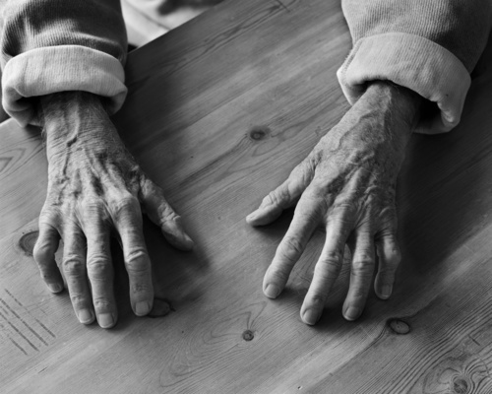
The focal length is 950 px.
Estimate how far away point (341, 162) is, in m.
0.852
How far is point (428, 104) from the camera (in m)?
0.918
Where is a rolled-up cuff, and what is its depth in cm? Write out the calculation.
Pixel: (409, 74)
Endpoints: (350, 52), (465, 95)
Span in pixels = sqrt((465 - 350)^2 + (95 - 52)^2) = 123 px
Physical span: about 11.5 cm
Depth = focal length * physical span / span in pixels = 950 * 11.5 / 123 = 88.8 cm
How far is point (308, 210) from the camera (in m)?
0.821
